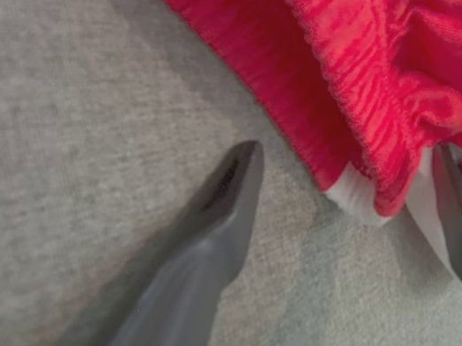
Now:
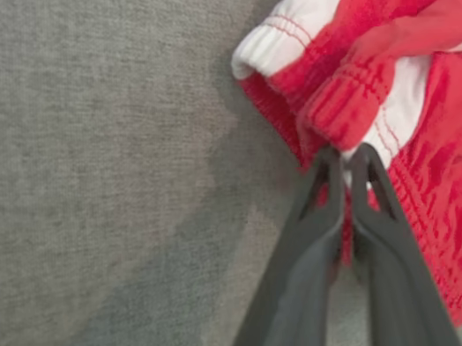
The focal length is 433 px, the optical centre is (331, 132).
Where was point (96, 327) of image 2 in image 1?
out of view
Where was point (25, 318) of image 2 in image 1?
out of view
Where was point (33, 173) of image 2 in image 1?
out of view
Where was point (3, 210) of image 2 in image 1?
out of view
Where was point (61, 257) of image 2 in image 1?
out of view
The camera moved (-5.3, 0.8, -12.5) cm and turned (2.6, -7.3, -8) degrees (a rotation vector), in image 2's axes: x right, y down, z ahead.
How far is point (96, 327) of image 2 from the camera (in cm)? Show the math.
Match in image 1: out of view, so can't triangulate
Depth by eye ≈ 10.4 cm
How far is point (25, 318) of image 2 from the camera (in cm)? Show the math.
Match in image 1: out of view, so can't triangulate
Depth by eye ≈ 9.4 cm
